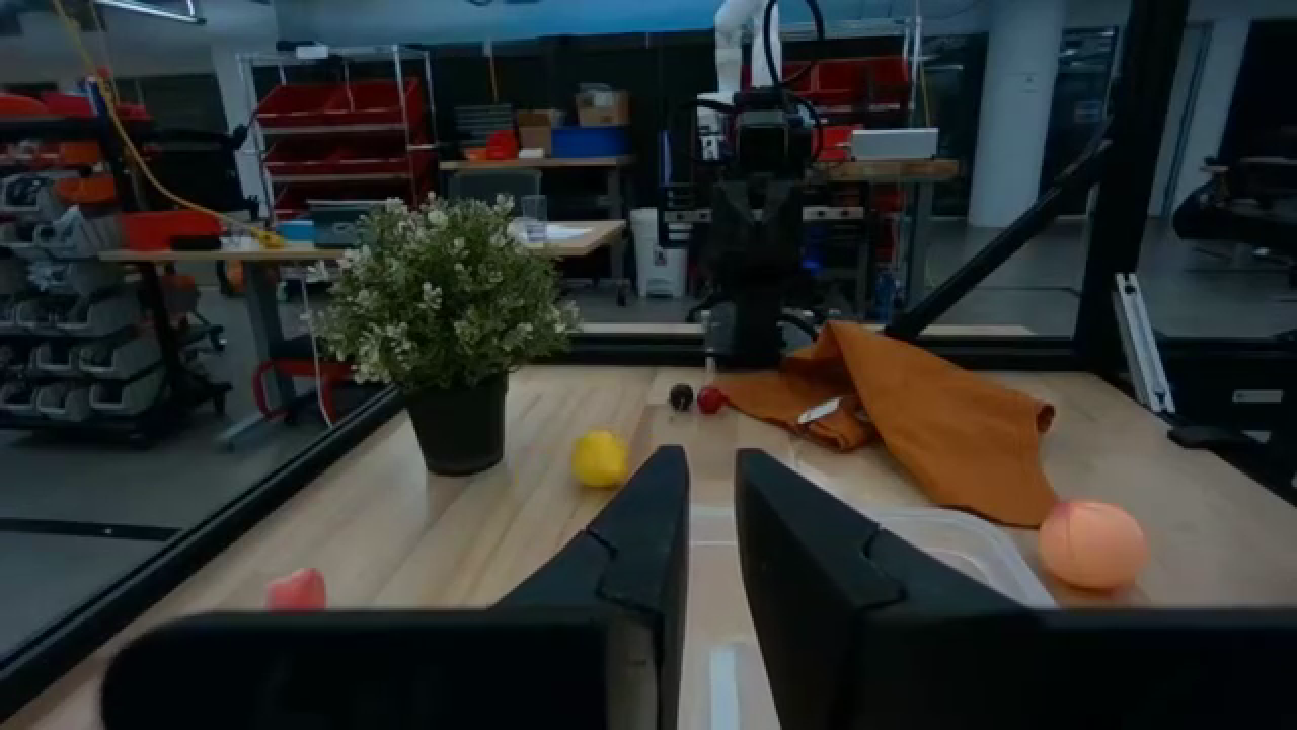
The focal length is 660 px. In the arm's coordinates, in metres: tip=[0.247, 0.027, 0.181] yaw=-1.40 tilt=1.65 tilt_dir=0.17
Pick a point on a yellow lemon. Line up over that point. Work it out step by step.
Yellow lemon: pixel (600, 455)
Going straight down, the gripper lands: below the picture
Gap right in the picture: about -0.050 m
Gap up in the picture: about 0.360 m
Picture right, in the arm's axes = (cos(yaw), sin(yaw)) = (cos(-1.40), sin(-1.40)) = (0.170, -0.985)
Picture up, in the arm's axes = (-sin(yaw), cos(yaw)) = (0.985, 0.170)
Move = gap right * picture right + gap up * picture up = -0.050 * (0.170, -0.985) + 0.360 * (0.985, 0.170) = (0.346, 0.110) m
Goal = tip + move = (0.247, 0.027) + (0.346, 0.110) = (0.593, 0.137) m
Distance to move = sqrt(0.346^2 + 0.110^2) = 0.363 m
Lined up before the move (within 0.02 m)? 0.363 >= 0.02, so no
